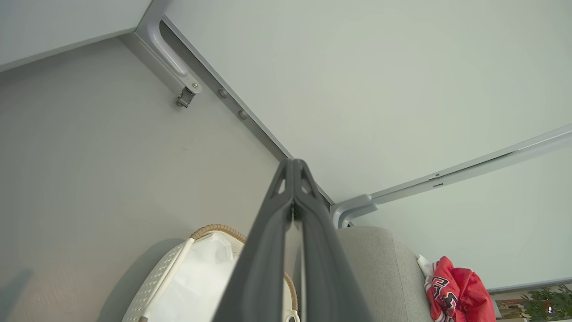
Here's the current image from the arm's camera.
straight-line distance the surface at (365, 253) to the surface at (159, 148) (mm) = 648
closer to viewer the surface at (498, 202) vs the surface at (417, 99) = surface at (417, 99)
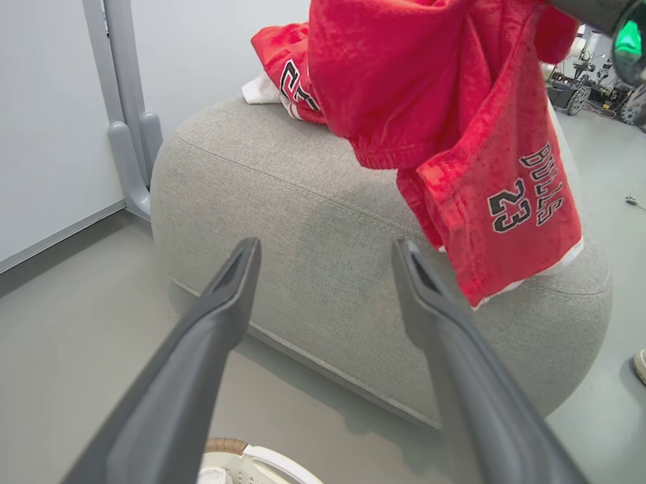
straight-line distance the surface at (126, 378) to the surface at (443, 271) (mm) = 491
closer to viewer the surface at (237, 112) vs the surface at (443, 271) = surface at (443, 271)
